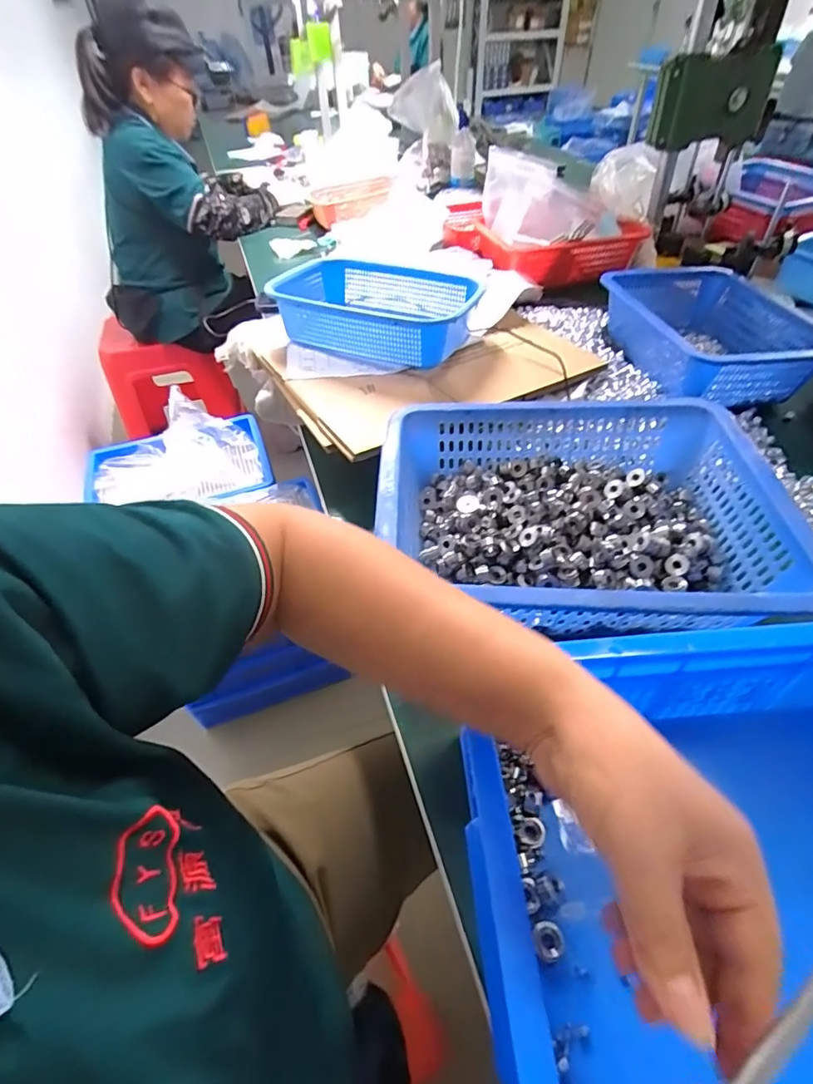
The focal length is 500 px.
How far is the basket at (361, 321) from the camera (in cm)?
73.5
